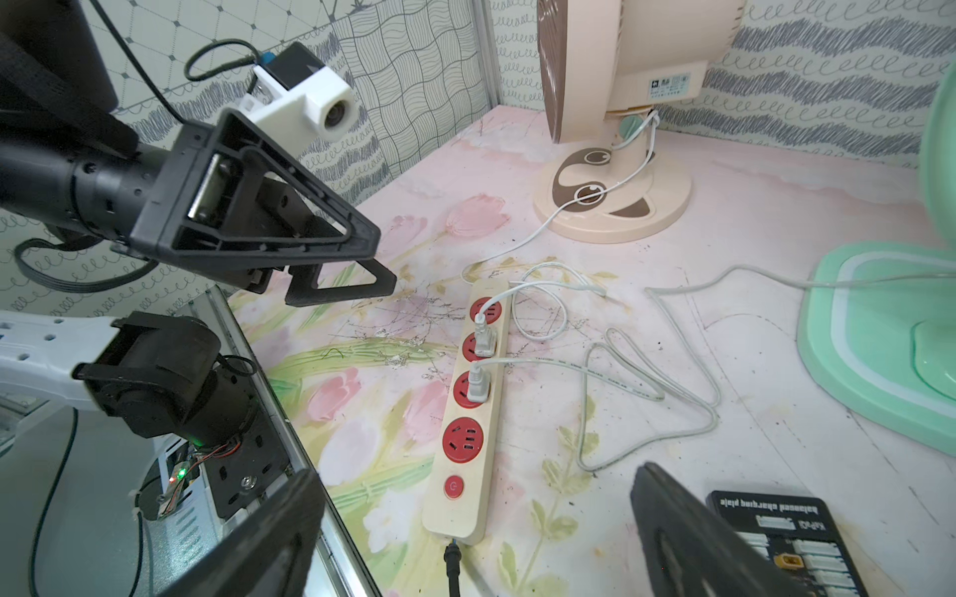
**Question:** In the left-right direction, how far is the power strip at column 459, row 481 from the fingers? In inches, please. Use a full sentence.
**Answer:** The lateral shift required before the jaws line up with the power strip at column 459, row 481 is 0.5in left.

**Question:** What forward distance along the tool axis separates the fingertips from the power strip at column 459, row 481? In inches, please. Use a full sentence.
**Answer:** Moving straight along its axis, the tool tip reaches the level of the power strip at column 459, row 481 after 4.6in.

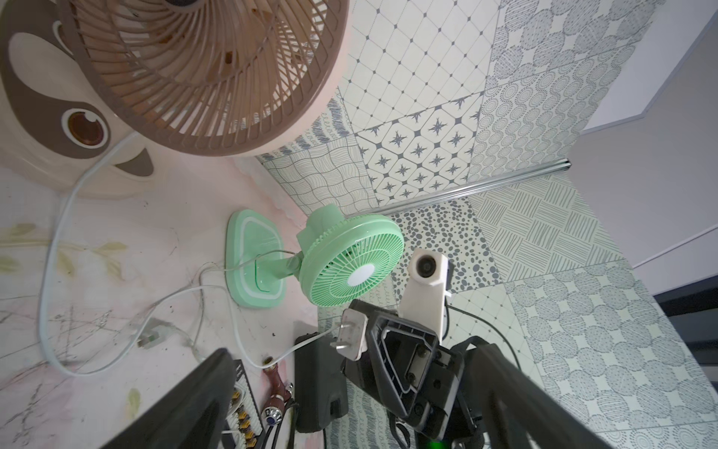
**Question:** In the left-right direction, how far is the beige fan at column 218, row 75 from the fingers? In inches, please. Use a full sentence.
**Answer:** The lateral shift required before the jaws line up with the beige fan at column 218, row 75 is 4.2in left.

**Question:** What forward distance along the tool axis separates the fingertips from the beige fan at column 218, row 75? In inches, please. Use a full sentence.
**Answer:** Moving straight along its axis, the tool tip reaches the level of the beige fan at column 218, row 75 after 6.4in.

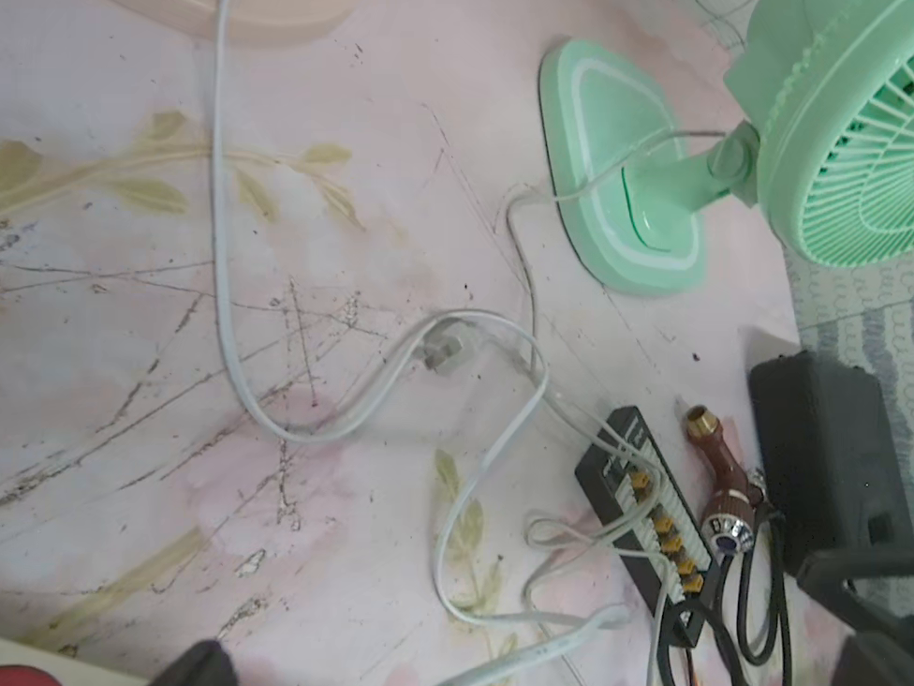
**Question:** In the left-right direction, how far is the black connector board at column 666, row 531 from the fingers? In inches, please. Use a full sentence.
**Answer:** The lateral shift required before the jaws line up with the black connector board at column 666, row 531 is 3.4in right.

**Question:** What forward distance along the tool axis separates the fingertips from the black connector board at column 666, row 531? In inches, please. Use a full sentence.
**Answer:** Moving straight along its axis, the tool tip reaches the level of the black connector board at column 666, row 531 after 10.2in.

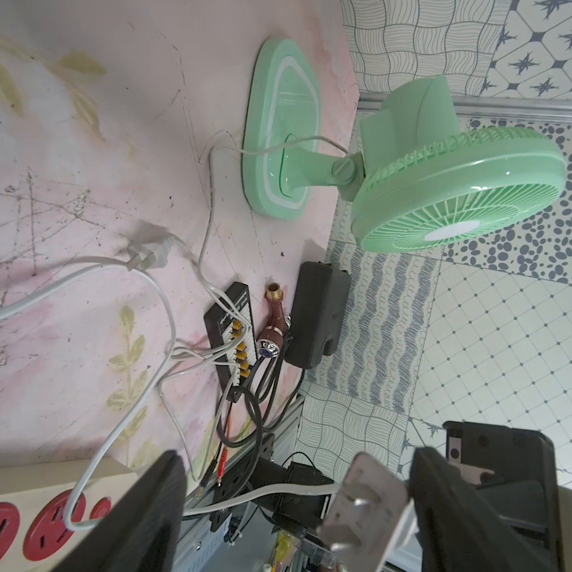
**Question:** In the left-right direction, how far is the black connector board at column 223, row 327 from the fingers? In inches, please. Use a full sentence.
**Answer:** The lateral shift required before the jaws line up with the black connector board at column 223, row 327 is 3.4in left.

**Question:** What forward distance along the tool axis separates the fingertips from the black connector board at column 223, row 327? In inches, please. Use a full sentence.
**Answer:** Moving straight along its axis, the tool tip reaches the level of the black connector board at column 223, row 327 after 9.7in.

